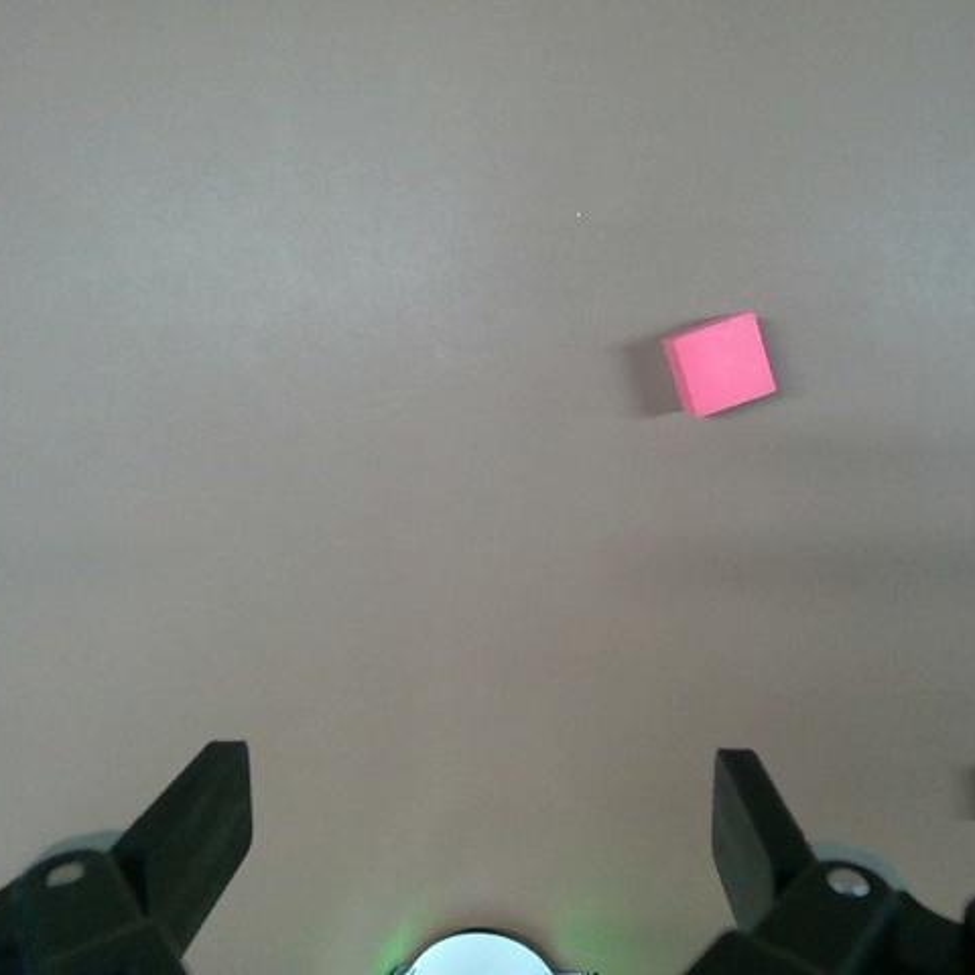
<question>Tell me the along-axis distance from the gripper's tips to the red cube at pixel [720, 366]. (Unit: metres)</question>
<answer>The red cube at pixel [720, 366]: 0.407 metres.</answer>
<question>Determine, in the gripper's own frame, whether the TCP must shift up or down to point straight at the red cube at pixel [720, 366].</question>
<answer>It's up.</answer>
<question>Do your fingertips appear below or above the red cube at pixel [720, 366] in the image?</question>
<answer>The fingertips appear below the red cube at pixel [720, 366] in the image.</answer>
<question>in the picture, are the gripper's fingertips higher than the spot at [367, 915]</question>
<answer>Yes.</answer>
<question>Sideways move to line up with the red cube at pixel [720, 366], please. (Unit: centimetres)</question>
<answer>Something like 14.3 centimetres to the right.</answer>
